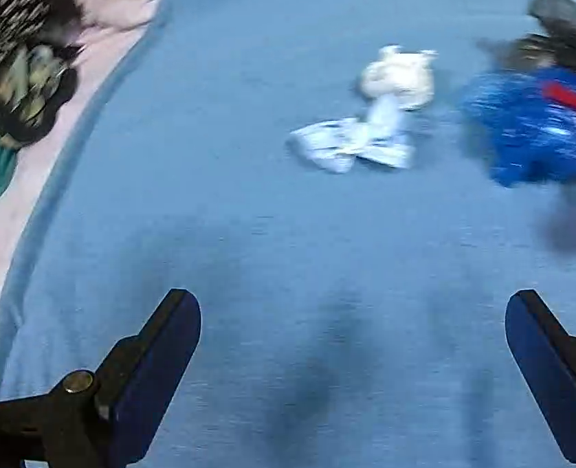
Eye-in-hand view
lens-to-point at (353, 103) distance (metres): 0.33
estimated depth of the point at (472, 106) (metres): 0.29
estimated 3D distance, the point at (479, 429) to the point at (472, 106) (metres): 0.23
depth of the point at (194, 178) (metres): 0.30
